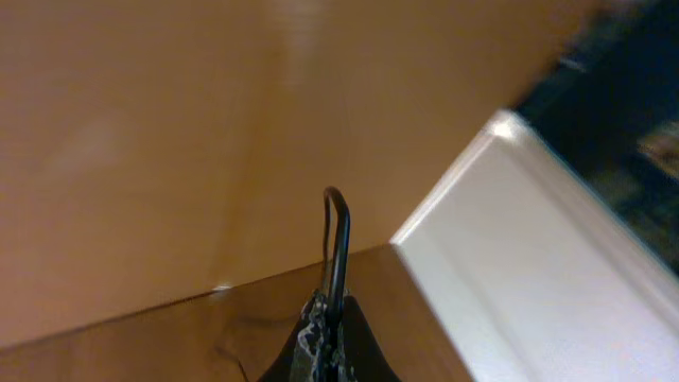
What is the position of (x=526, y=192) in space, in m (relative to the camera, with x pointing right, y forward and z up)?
(0.305, 0.560, -0.002)

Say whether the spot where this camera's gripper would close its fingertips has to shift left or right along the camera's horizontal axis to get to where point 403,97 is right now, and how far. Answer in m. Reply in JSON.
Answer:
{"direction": "right", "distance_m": 0.080}

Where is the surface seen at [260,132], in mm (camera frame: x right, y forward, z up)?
(-83, 357, 62)

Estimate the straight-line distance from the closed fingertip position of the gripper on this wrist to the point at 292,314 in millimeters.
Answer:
589

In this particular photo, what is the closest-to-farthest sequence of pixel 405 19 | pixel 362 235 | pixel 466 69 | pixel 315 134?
pixel 405 19, pixel 315 134, pixel 466 69, pixel 362 235

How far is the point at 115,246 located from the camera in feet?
1.296

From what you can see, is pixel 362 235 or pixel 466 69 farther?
pixel 362 235

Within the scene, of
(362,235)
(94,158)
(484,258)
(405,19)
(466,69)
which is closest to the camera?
(94,158)

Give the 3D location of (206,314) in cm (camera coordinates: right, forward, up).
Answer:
(-23.0, 58.8, -21.1)

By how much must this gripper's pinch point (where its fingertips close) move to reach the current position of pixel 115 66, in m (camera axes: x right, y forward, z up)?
(-0.159, 0.147, 0.123)

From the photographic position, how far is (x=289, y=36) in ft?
0.947

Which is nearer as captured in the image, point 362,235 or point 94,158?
point 94,158

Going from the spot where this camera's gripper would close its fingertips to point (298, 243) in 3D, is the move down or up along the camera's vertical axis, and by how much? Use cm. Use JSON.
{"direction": "down", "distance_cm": 5.9}

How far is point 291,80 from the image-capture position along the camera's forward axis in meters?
0.325

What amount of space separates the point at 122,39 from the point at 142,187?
156 mm

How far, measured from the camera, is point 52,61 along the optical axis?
0.730 ft

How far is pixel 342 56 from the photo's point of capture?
0.332 m

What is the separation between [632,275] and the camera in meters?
0.460

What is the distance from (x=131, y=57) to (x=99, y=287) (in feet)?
1.118

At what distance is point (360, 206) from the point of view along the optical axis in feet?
1.987

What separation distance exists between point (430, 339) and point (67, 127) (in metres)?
0.706

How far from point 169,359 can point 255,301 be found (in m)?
0.161

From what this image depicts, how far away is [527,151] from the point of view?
558mm

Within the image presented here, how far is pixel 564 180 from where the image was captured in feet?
1.703

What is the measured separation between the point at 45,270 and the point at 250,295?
1.074 ft

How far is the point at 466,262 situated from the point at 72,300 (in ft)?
2.096

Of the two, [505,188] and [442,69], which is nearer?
[442,69]
